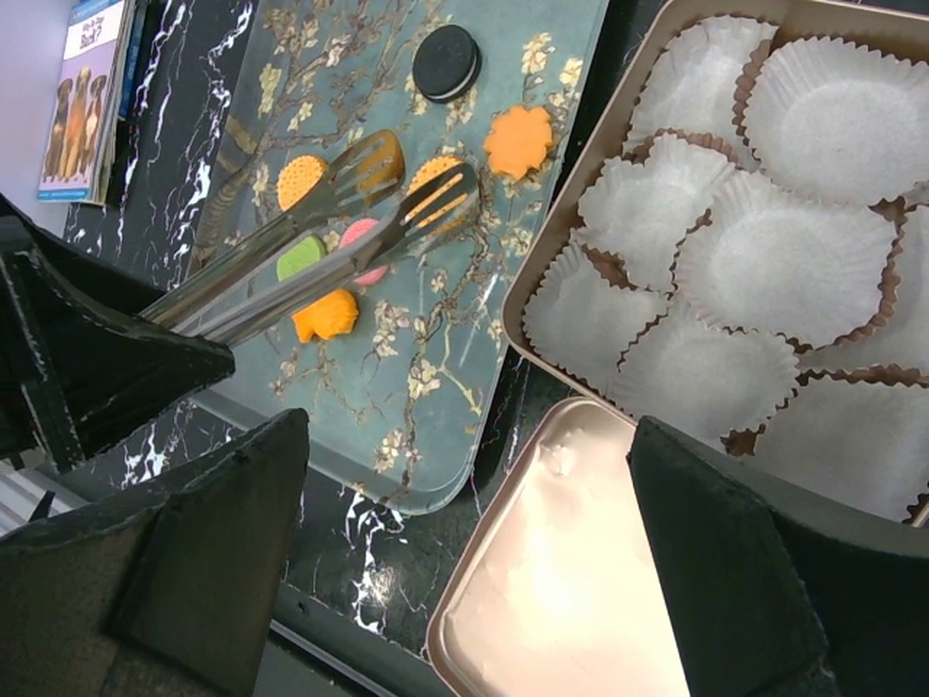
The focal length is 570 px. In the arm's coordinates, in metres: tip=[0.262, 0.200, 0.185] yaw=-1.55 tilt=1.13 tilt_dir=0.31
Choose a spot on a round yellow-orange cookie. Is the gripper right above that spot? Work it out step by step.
Round yellow-orange cookie: pixel (305, 170)
Spot straight below the gripper: (637, 440)
Offset right in the picture ≈ -0.218 m
Offset up in the picture ≈ 0.199 m
Picture right, in the arm's axes = (cos(yaw), sin(yaw)) = (cos(-1.55), sin(-1.55)) = (0.021, -1.000)
Picture up, in the arm's axes = (-sin(yaw), cos(yaw)) = (1.000, 0.021)
Move = offset right * picture right + offset up * picture up = -0.218 * (0.021, -1.000) + 0.199 * (1.000, 0.021) = (0.194, 0.222) m
Goal = tip + move = (0.262, 0.200) + (0.194, 0.222) = (0.456, 0.422) m
Distance to move = sqrt(0.194^2 + 0.222^2) = 0.295 m
Lined up (within 0.02 m)? 0.295 >= 0.02, so no
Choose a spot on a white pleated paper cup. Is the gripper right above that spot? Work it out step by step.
White pleated paper cup: pixel (836, 112)
Spot straight below the gripper: (637, 440)
Offset right in the picture ≈ 0.103 m
Offset up in the picture ≈ 0.143 m
Picture right, in the arm's axes = (cos(yaw), sin(yaw)) = (cos(-1.55), sin(-1.55)) = (0.021, -1.000)
Picture up, in the arm's axes = (-sin(yaw), cos(yaw)) = (1.000, 0.021)
Move = offset right * picture right + offset up * picture up = 0.103 * (0.021, -1.000) + 0.143 * (1.000, 0.021) = (0.145, -0.100) m
Goal = tip + move = (0.262, 0.200) + (0.145, -0.100) = (0.407, 0.100) m
Distance to move = sqrt(0.145^2 + (-0.100)^2) = 0.176 m
Lined up (within 0.02 m)? 0.176 >= 0.02, so no
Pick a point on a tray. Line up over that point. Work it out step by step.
Tray: pixel (530, 616)
Spot straight below the gripper: (637, 440)
Offset right in the picture ≈ -0.066 m
Offset up in the picture ≈ -0.094 m
Picture right, in the arm's axes = (cos(yaw), sin(yaw)) = (cos(-1.55), sin(-1.55)) = (0.021, -1.000)
Picture up, in the arm's axes = (-sin(yaw), cos(yaw)) = (1.000, 0.021)
Move = offset right * picture right + offset up * picture up = -0.066 * (0.021, -1.000) + (-0.094) * (1.000, 0.021) = (-0.095, 0.064) m
Goal = tip + move = (0.262, 0.200) + (-0.095, 0.064) = (0.167, 0.264) m
Distance to move = sqrt((-0.095)^2 + 0.064^2) = 0.115 m
Lined up before the move (within 0.02 m)? 0.115 >= 0.02, so no
